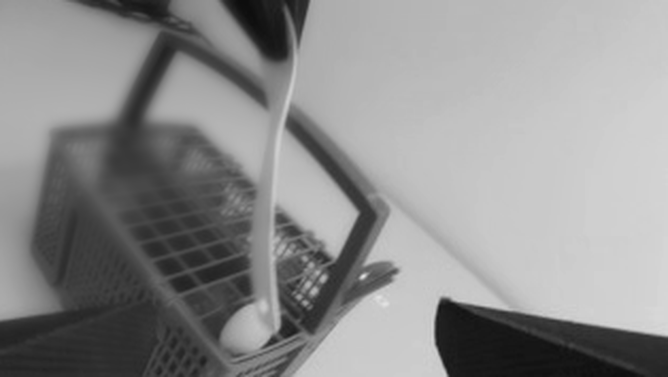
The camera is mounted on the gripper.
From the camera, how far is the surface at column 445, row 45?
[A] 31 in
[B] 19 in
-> [A] 31 in
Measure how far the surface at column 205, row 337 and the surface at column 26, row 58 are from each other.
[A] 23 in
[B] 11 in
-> [A] 23 in
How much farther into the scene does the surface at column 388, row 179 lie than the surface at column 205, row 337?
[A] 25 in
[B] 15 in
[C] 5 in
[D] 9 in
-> [A] 25 in
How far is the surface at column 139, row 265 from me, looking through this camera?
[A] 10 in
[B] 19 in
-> [A] 10 in
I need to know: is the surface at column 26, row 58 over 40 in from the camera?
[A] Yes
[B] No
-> [B] No
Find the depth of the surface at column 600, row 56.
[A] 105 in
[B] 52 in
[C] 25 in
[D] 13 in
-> [C] 25 in
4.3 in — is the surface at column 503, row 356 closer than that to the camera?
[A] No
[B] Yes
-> [B] Yes
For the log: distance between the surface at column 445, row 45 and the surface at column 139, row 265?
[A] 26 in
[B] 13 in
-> [A] 26 in
